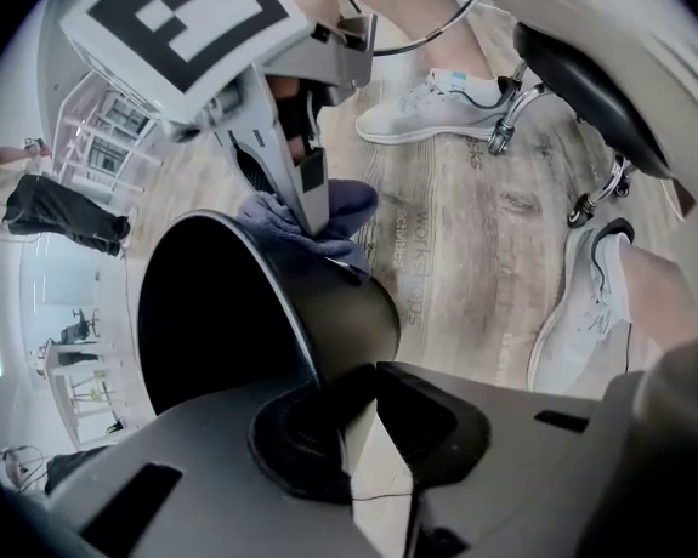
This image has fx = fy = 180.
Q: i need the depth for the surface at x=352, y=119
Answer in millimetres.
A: 345
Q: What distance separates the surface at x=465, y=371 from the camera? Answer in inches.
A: 9.7
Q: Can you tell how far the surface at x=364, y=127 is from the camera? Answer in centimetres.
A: 30.8
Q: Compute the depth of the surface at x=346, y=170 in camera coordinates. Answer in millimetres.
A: 340
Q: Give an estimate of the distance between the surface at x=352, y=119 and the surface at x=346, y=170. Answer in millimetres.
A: 152
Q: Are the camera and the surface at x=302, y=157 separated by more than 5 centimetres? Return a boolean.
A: True
